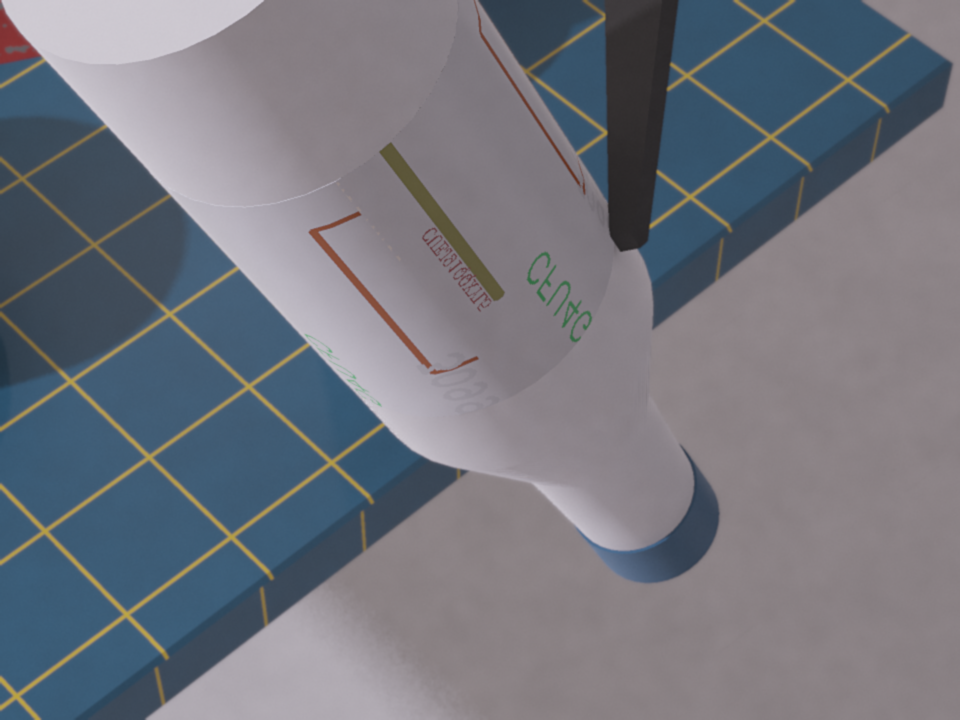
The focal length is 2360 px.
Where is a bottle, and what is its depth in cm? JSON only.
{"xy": [409, 235], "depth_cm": 38.3}
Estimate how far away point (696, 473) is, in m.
0.520
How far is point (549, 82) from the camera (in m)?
0.938
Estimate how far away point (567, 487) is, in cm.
48.7
